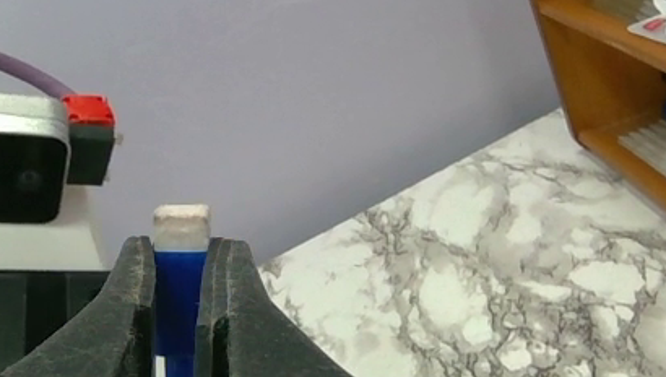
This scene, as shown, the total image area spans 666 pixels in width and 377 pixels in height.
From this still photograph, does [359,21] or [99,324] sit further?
[359,21]

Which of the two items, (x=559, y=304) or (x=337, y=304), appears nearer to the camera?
(x=559, y=304)

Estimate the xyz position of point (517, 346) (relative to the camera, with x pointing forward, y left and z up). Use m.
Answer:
(0.543, -0.131, -0.115)

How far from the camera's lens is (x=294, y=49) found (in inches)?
29.50

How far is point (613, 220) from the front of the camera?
62.4cm

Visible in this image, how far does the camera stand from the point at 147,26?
27.33 inches

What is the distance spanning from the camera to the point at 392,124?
32.05 inches

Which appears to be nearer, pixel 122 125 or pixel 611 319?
pixel 611 319

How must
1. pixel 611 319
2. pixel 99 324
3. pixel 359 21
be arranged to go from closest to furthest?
pixel 99 324, pixel 611 319, pixel 359 21

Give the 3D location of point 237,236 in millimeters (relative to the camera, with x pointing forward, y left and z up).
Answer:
(806, 111, -55)

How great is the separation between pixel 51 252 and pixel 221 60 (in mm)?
527

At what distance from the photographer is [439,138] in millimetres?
837

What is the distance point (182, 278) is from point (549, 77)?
2.580ft

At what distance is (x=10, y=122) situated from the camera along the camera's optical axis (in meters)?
0.210

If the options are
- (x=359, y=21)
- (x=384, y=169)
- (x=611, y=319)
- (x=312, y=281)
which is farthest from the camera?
(x=384, y=169)

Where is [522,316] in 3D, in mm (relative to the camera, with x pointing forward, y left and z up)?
(569, -141, -97)

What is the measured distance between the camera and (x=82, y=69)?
2.260 ft

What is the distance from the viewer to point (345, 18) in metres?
0.754

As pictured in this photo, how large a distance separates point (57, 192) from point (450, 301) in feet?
1.443

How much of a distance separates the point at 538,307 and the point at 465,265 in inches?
3.49

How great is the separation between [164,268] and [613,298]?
1.604ft

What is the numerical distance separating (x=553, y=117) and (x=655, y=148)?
0.140 m

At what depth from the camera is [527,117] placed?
0.862m
